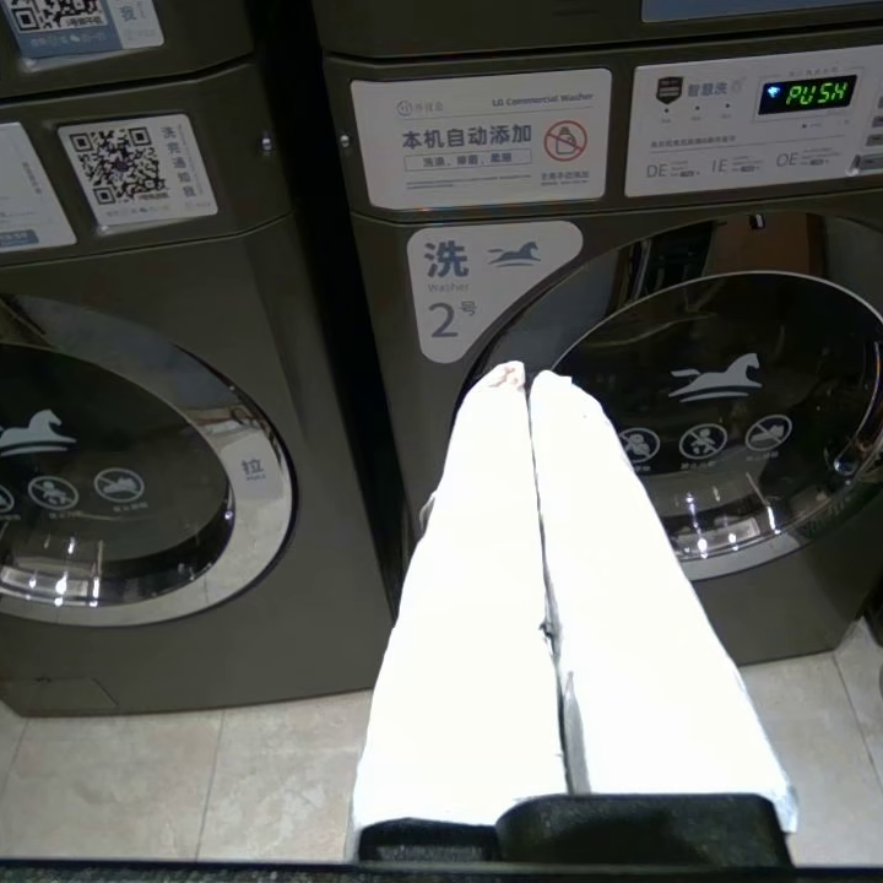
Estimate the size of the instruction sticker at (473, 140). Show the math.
Real size ≈ 19.5 cm
Edge pixels: (360, 146), (607, 133)
Apparent size = sqrt((607 - 360)^2 + (146 - 133)^2) = 247 px
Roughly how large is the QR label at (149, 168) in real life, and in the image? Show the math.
Real size ≈ 9.8 cm
Edge pixels: (78, 179), (201, 161)
Apparent size = sqrt((201 - 78)^2 + (179 - 161)^2) = 124 px
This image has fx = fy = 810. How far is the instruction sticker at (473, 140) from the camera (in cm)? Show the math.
Depth = focal length * real size / apparent size = 810 * 19.5 / 247 = 63.9 cm
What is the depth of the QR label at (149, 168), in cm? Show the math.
Depth = focal length * real size / apparent size = 810 * 9.8 / 124 = 64.0 cm
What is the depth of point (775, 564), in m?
1.094
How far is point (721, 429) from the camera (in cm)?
90.6
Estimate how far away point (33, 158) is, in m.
0.622
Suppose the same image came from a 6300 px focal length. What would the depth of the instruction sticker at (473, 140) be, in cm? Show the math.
Depth = focal length * real size / apparent size = 6300 * 19.5 / 247 = 497.4 cm
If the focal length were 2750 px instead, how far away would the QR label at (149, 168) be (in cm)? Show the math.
Depth = focal length * real size / apparent size = 2750 * 9.8 / 124 = 217.3 cm
